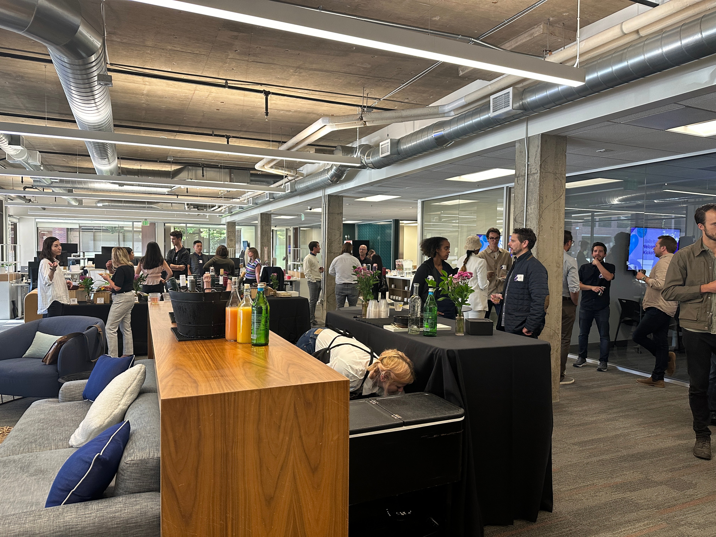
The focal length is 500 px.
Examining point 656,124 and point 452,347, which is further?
point 656,124

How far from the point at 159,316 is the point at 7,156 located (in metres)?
7.48

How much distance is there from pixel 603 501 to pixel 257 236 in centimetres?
1695

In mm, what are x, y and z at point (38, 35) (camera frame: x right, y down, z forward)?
(-1949, -1423, 3068)

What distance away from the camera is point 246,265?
10344 mm

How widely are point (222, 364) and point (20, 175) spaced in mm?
8996

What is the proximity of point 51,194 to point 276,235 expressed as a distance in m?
14.3

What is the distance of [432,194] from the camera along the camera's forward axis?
11.0 m

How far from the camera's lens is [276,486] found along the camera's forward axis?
5.18 ft

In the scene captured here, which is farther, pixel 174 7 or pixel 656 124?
pixel 656 124

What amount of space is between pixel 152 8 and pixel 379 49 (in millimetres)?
2030

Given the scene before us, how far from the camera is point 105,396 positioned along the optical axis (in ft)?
8.29

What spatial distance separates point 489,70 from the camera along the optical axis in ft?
15.8

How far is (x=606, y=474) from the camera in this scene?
3.32 m

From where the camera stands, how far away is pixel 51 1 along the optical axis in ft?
9.56

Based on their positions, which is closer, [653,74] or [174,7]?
[174,7]

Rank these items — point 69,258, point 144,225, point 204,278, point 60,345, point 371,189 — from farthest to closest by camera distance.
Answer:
point 144,225
point 69,258
point 371,189
point 60,345
point 204,278

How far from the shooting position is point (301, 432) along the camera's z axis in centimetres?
161

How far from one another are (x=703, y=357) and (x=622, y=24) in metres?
2.49

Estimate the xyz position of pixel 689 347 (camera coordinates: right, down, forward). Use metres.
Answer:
(2.41, 0.57, 3.66)

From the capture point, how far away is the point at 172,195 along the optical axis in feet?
44.1

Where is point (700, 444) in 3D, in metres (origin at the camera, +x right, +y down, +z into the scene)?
(2.49, 1.28, 3.66)

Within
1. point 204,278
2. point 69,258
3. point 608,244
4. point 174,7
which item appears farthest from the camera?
point 69,258
